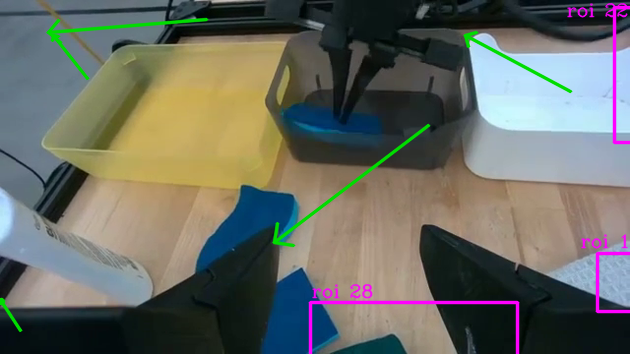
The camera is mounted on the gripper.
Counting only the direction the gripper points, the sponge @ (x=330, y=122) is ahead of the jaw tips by 24 cm.
